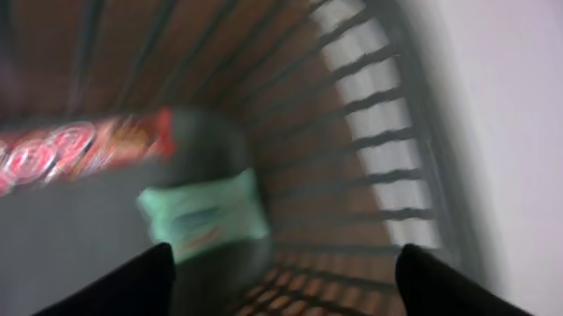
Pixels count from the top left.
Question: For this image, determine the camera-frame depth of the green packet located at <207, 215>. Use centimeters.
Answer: I'd estimate 33.9cm.

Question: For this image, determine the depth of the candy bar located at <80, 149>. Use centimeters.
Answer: I'd estimate 26.4cm.

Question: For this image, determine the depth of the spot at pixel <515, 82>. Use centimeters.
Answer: I'd estimate 42.2cm.

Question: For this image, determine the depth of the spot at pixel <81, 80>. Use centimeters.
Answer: I'd estimate 21.3cm.

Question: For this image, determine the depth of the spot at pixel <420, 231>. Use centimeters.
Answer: I'd estimate 25.2cm.

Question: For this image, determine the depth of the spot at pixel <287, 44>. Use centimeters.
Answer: I'd estimate 25.1cm.

